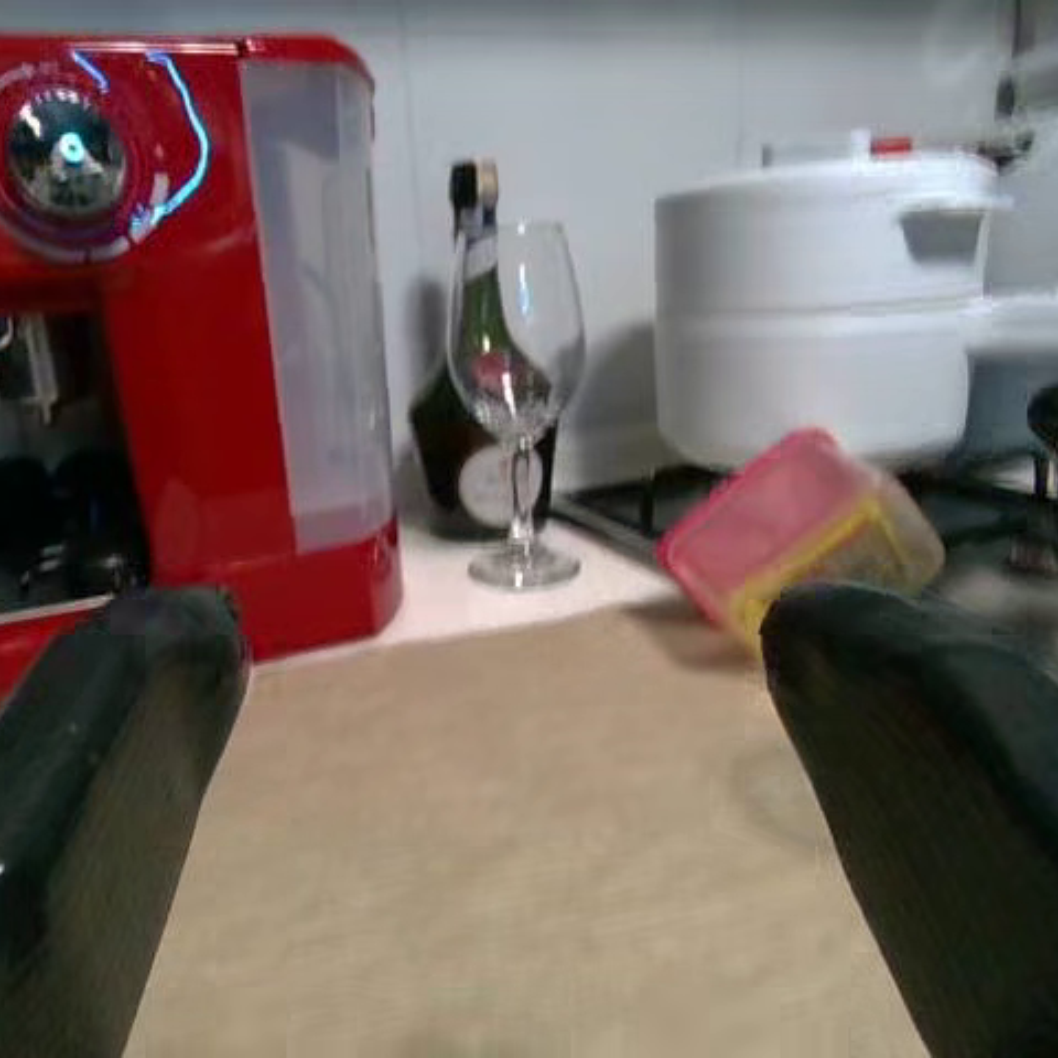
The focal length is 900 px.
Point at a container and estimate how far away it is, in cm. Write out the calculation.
Position in the image: (796, 523)
Endpoints: (711, 618), (896, 479)
Span in pixels = √((896 − 711)² + (618 − 479)²) = 231 px
Actual span ≈ 9.0 cm
Distance = focal length × actual span / span in pixels = 900 × 9.0 / 231 = 35.1 cm
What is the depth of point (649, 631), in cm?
41.6
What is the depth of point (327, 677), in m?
0.398
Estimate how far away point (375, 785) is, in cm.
30.6
